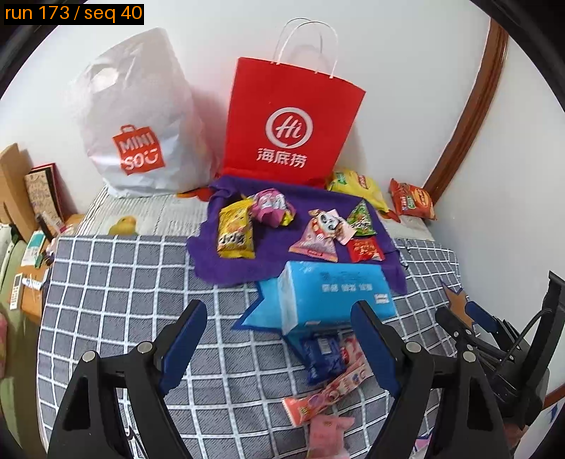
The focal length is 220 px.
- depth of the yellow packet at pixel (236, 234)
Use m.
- 0.291 meters
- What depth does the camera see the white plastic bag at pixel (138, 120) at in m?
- 0.242 meters
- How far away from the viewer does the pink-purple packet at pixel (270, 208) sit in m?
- 0.322 meters
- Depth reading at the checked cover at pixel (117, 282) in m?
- 0.247 meters
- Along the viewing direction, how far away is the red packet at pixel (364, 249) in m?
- 0.382 meters
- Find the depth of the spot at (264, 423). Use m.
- 0.184 meters
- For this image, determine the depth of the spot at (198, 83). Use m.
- 0.343 meters
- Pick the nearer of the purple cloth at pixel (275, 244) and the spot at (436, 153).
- the purple cloth at pixel (275, 244)
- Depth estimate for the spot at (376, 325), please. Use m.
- 0.086 meters
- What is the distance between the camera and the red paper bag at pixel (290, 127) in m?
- 0.354 meters
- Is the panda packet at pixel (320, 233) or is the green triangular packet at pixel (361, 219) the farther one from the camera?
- the green triangular packet
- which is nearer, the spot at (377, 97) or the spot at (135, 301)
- the spot at (135, 301)
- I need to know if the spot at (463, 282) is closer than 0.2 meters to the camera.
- nope
